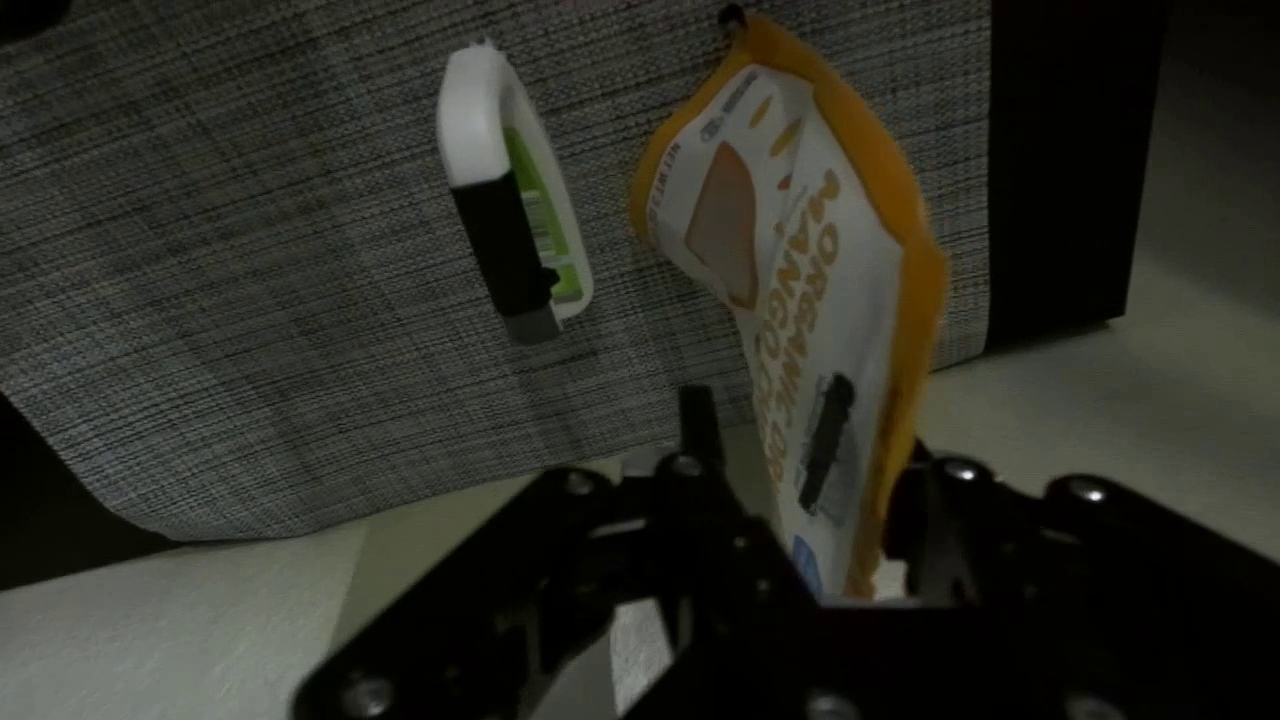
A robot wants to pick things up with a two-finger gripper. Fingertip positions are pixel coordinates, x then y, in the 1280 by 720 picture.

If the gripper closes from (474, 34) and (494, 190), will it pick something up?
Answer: No

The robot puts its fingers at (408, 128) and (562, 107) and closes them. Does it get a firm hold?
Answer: Yes

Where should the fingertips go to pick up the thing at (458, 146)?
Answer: [[457, 229], [576, 203]]

